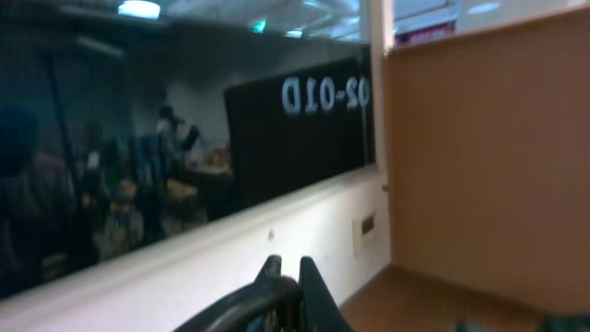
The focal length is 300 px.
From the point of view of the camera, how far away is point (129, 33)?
0.538 m

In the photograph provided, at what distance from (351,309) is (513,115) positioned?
726 mm

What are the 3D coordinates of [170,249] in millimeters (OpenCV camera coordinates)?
(-243, 161, 578)

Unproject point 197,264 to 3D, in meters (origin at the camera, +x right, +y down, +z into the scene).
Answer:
(-0.195, 0.194, 0.594)

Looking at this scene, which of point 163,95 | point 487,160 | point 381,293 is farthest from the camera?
point 381,293

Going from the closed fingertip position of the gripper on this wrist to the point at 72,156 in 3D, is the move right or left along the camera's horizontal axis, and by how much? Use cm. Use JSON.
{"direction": "left", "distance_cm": 36.8}

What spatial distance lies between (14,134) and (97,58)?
0.559 feet

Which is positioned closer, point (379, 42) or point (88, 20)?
point (88, 20)

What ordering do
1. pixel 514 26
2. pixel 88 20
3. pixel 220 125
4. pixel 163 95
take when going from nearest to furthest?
pixel 88 20 < pixel 163 95 < pixel 220 125 < pixel 514 26

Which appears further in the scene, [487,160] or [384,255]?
[384,255]

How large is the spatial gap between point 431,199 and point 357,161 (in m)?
0.282

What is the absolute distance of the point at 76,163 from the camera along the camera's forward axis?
494mm

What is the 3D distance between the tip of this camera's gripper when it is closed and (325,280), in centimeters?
85.4

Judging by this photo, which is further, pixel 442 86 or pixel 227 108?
pixel 442 86

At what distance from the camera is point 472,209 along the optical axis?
92.7 cm

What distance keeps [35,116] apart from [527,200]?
111.3 centimetres

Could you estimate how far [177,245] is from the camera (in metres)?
0.590

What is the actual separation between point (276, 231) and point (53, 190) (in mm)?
446

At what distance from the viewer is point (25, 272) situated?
1.504ft

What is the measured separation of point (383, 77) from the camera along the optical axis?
41.61 inches

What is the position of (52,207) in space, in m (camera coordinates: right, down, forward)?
(-0.391, 0.066, 0.475)

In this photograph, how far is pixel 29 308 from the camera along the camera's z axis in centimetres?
42.5

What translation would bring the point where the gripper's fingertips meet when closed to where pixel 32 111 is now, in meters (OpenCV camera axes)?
(-0.399, -0.118, 0.356)

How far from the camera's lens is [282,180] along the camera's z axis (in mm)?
818

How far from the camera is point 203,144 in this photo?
0.651m

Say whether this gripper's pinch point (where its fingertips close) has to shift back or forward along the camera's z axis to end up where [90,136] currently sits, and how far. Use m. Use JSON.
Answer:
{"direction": "forward", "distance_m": 0.410}

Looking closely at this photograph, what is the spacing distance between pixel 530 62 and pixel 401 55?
0.357 metres
